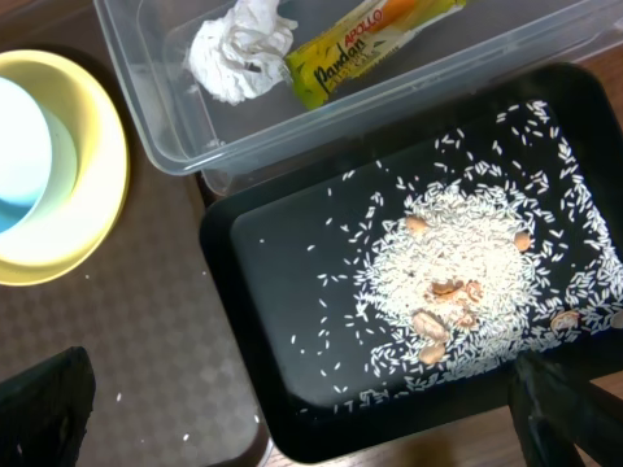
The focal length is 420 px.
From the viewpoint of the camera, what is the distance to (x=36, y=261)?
33.3cm

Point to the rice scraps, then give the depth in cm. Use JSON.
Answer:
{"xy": [454, 271], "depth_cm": 30.1}

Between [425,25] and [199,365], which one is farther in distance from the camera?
[199,365]

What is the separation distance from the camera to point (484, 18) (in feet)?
0.98

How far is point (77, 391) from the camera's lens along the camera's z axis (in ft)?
0.28

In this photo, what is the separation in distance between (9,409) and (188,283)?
0.851ft

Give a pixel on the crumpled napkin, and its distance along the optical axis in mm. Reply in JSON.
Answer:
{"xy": [238, 52], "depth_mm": 281}

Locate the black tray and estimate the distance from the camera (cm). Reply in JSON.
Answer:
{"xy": [273, 339], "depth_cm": 31.7}

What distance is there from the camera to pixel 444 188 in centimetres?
30.3

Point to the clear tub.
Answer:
(144, 117)

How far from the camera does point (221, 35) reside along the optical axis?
0.28 metres

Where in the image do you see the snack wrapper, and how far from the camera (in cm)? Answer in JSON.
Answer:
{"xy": [371, 47], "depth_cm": 28.7}

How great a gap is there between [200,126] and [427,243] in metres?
0.19

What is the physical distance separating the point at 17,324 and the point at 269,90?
284mm

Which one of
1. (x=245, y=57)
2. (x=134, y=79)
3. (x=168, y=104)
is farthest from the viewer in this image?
(x=245, y=57)

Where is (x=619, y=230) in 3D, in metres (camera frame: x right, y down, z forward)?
(0.205, -0.002, 0.285)

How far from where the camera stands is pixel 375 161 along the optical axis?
12.13 inches

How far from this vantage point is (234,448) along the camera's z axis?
0.32 m

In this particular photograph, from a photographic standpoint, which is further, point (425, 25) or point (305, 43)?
point (305, 43)

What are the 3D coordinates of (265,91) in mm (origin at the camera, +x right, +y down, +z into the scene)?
(-34, -104, 305)

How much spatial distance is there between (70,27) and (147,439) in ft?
1.12

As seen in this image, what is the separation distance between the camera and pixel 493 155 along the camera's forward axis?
29.9 centimetres
